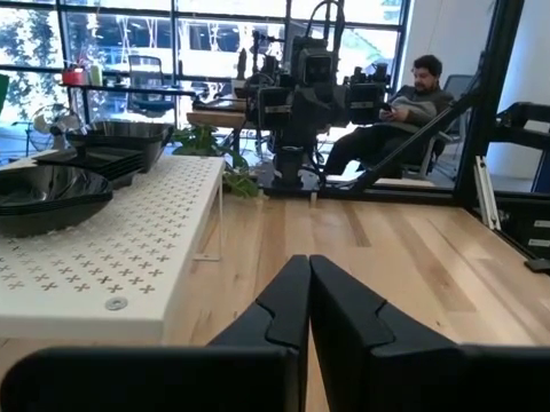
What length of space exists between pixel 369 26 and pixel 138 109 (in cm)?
270.8

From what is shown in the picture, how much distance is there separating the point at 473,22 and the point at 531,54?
64.9 centimetres

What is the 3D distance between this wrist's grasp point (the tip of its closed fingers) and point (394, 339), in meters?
0.05

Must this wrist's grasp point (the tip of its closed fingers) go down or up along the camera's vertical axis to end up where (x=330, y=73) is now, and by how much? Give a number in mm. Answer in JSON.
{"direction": "up", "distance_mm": 226}

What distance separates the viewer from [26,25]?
3984mm

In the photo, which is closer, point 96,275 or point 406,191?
point 96,275

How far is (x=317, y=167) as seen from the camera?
0.79m

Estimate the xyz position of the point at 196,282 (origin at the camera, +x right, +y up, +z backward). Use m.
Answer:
(-0.093, -0.091, -0.441)

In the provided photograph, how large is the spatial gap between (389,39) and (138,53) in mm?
2760

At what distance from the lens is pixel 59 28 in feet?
13.22

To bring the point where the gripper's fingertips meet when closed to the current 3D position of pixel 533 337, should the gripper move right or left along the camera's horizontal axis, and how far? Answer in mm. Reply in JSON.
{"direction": "right", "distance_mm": 257}

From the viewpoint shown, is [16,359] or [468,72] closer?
[16,359]

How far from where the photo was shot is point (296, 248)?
53.8cm

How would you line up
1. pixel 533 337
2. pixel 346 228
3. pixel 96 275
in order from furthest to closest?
pixel 346 228
pixel 533 337
pixel 96 275

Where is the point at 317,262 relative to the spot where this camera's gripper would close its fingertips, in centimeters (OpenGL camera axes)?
(0.1, 0.5, 0.9)

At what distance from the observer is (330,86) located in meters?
0.57

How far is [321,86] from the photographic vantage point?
0.58 m

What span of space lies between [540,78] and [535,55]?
216 millimetres

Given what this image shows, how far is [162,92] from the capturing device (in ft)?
13.78

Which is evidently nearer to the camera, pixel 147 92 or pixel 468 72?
pixel 468 72

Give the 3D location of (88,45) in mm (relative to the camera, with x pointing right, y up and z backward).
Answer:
(-2074, 1793, -4129)

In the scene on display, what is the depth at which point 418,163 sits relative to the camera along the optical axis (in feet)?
9.19

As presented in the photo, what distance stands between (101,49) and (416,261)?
4587mm

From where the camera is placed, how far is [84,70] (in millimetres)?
4092

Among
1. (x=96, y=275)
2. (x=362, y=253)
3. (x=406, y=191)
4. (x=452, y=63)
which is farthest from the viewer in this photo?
(x=452, y=63)

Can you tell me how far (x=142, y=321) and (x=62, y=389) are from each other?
135mm

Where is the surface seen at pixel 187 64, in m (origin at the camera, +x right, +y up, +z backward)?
(-0.997, 1.610, -4.234)
